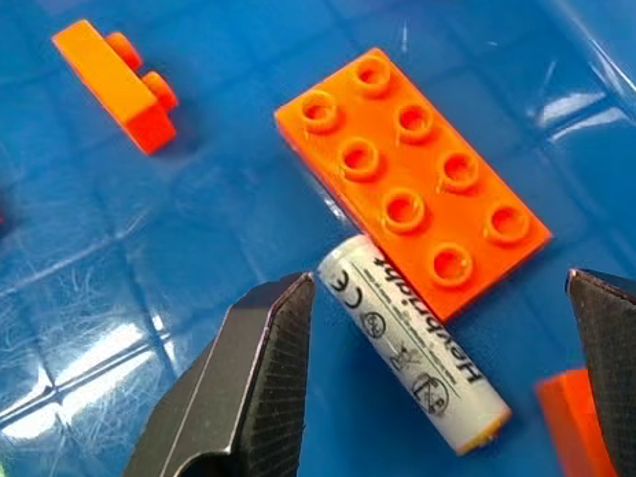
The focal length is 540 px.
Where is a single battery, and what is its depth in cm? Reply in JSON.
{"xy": [412, 347], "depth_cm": 10.6}
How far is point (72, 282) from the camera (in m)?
0.127
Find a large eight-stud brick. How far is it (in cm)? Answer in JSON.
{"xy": [412, 180], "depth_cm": 11.7}
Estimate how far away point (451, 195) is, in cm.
11.5
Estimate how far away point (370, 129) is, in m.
0.123
